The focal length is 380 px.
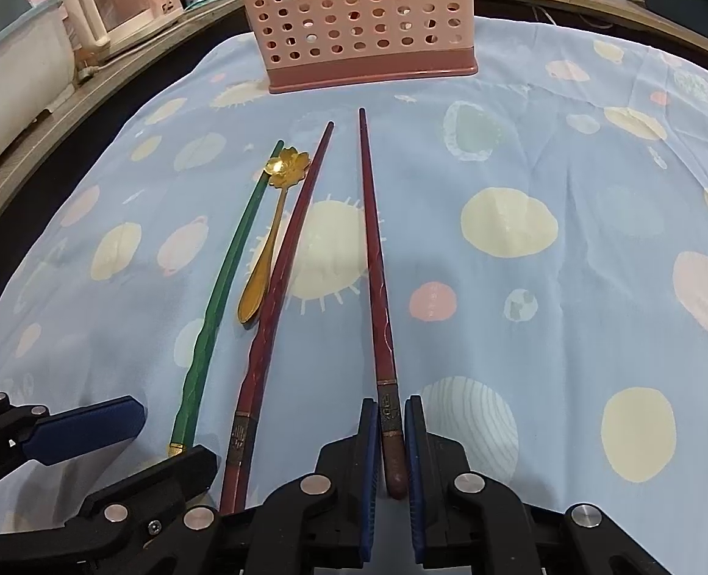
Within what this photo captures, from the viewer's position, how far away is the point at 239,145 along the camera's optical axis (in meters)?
0.257

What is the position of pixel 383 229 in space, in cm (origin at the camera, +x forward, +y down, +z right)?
(17.6, -2.7, 1.4)

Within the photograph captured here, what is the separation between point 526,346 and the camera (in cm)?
12.7

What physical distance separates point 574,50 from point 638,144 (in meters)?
0.169

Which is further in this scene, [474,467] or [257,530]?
[474,467]

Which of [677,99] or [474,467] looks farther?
[677,99]

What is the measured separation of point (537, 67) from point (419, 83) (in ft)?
0.369

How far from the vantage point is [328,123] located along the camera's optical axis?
0.807ft

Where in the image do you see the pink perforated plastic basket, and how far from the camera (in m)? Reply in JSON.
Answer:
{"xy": [355, 13], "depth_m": 0.240}

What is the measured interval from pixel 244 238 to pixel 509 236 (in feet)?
0.430

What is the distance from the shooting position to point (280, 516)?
0.066 m

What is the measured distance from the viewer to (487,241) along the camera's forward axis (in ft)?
0.523

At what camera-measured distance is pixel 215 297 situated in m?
0.168

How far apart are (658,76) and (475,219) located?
0.298 metres

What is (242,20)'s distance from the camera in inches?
23.97

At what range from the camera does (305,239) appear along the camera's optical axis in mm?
181

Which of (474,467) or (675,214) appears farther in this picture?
(675,214)

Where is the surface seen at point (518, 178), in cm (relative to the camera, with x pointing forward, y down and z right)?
(18.1, -5.9, 8.5)
